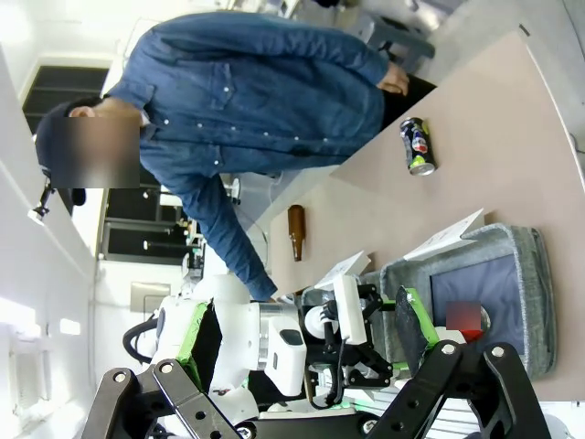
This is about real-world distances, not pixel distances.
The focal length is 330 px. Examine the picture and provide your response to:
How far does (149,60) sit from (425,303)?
2.535 feet

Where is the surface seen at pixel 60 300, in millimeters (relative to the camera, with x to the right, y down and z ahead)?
(-2803, 899, 3275)

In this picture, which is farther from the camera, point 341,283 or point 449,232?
point 449,232

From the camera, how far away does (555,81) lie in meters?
0.981

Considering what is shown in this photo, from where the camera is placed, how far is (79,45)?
3.882 meters

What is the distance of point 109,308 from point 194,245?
2.243 metres

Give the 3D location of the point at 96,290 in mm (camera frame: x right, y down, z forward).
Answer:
(-3549, 1164, 5233)

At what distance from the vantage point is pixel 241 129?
2.574ft

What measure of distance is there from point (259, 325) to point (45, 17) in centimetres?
560.0

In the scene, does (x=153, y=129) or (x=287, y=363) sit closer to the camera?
(x=287, y=363)

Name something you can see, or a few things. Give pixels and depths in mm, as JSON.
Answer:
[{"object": "basket", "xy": [542, 302], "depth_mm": 338}, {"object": "dark can", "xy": [417, 146], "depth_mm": 604}]

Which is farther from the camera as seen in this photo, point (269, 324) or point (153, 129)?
point (153, 129)

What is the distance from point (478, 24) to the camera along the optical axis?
4.177 feet

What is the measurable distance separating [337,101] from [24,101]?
562.0 cm

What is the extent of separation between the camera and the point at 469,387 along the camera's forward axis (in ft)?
0.292

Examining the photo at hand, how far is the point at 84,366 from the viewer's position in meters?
4.009

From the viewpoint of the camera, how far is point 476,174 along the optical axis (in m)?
0.515

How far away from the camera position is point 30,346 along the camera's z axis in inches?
86.64
